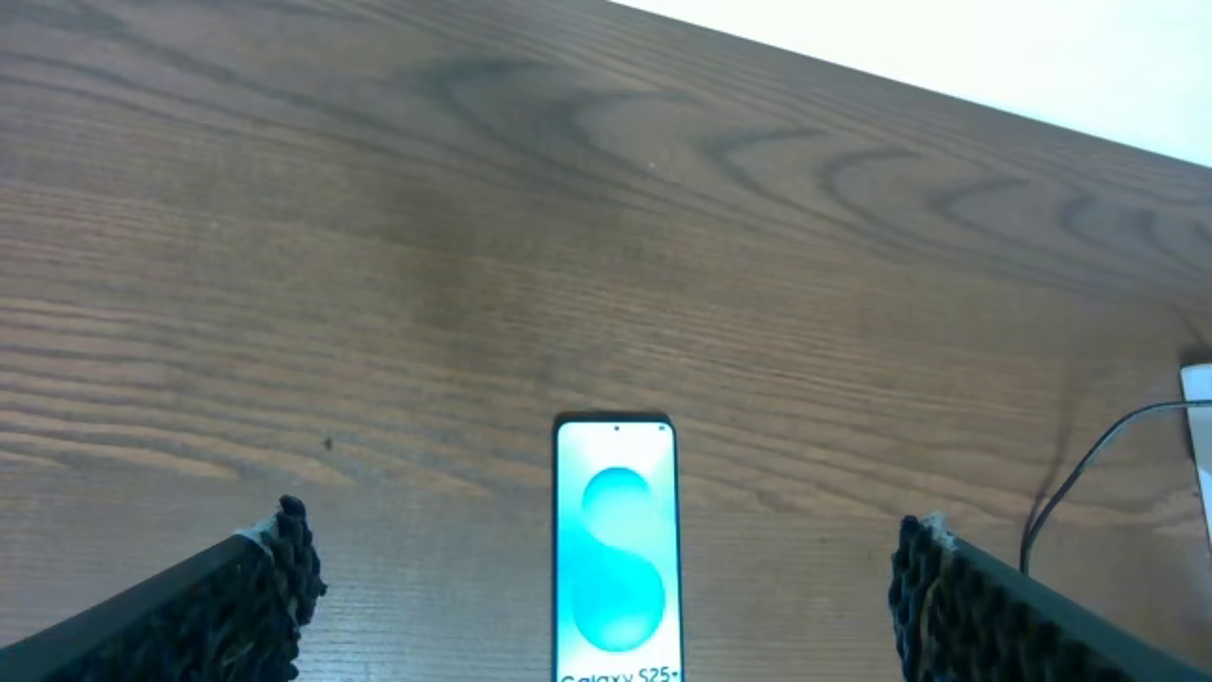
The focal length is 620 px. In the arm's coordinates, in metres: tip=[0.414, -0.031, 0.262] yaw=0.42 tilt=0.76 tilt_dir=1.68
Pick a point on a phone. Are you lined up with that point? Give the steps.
Phone: pixel (616, 537)
Spot straight below the gripper: (471, 520)
Offset right in the picture: about 0.082 m
Offset up in the picture: about -0.008 m
Picture right, in the arm's axes = (cos(yaw), sin(yaw)) = (cos(0.42), sin(0.42)) = (0.913, 0.408)
Picture up, in the arm's axes = (-sin(yaw), cos(yaw)) = (-0.408, 0.913)
Move = offset right * picture right + offset up * picture up = 0.082 * (0.913, 0.408) + (-0.008) * (-0.408, 0.913) = (0.078, 0.026) m
Goal = tip + move = (0.414, -0.031) + (0.078, 0.026) = (0.492, -0.005) m
Length of the move = sqrt(0.078^2 + 0.026^2) = 0.082 m
Lined up (within 0.02 m)? 0.082 >= 0.02, so no
